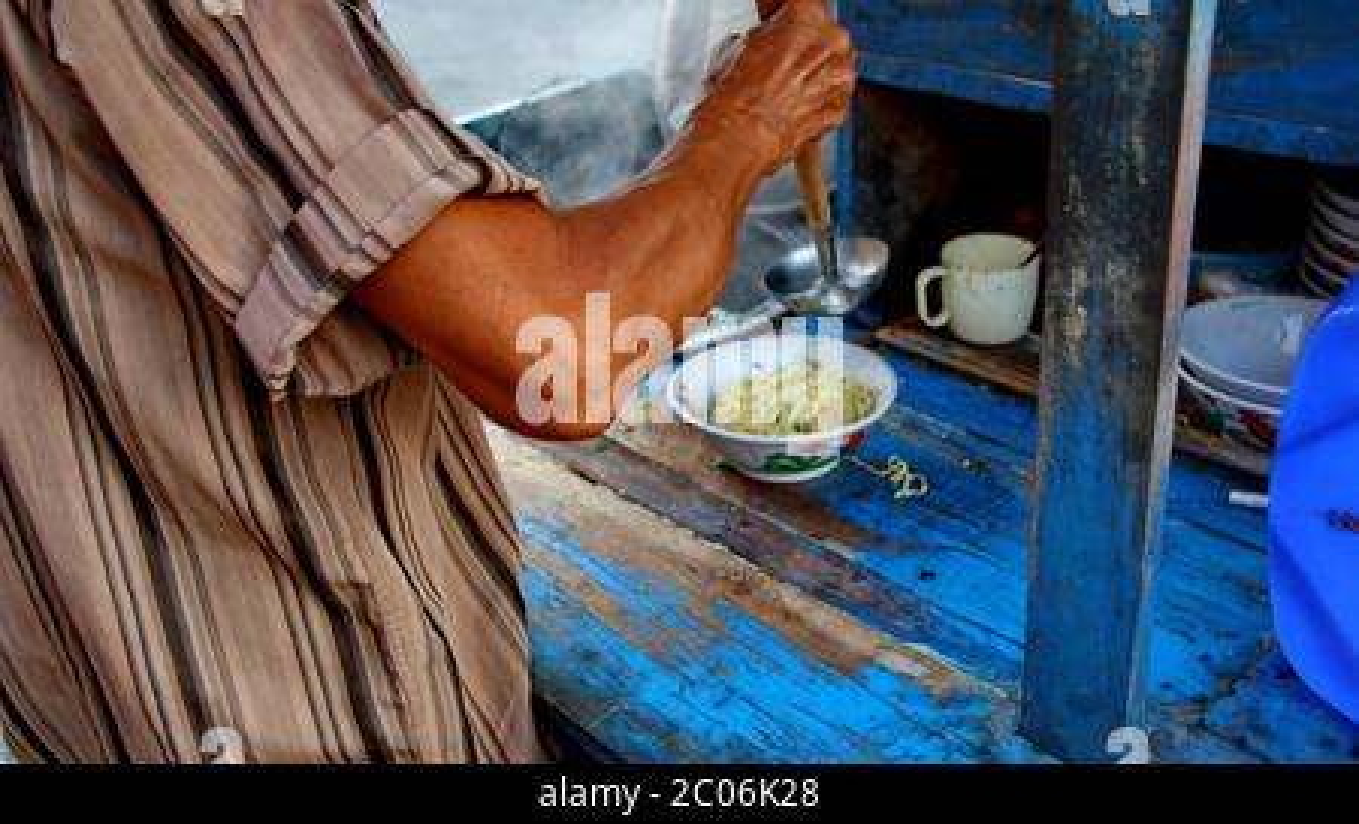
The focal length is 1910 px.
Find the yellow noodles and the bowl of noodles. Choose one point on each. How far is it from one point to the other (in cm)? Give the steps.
Yellow noodles: at (792, 402), depth ≈ 146.4 cm
Bowl of noodles: at (783, 402), depth ≈ 146.7 cm
Difference across the image ≈ 0.7 cm
Depth difference = 146.7 - 146.4 = 0.3 cm
Total distance = √(difference across the image² + depth difference²) = √(0.7² + 0.3²) = 0.8 cm
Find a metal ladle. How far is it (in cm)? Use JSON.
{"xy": [801, 291], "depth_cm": 165.3}
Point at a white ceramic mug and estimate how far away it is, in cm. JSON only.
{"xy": [983, 288], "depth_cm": 164.1}
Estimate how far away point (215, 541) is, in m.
1.062
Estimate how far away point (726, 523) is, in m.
1.432
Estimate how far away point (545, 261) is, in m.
0.964
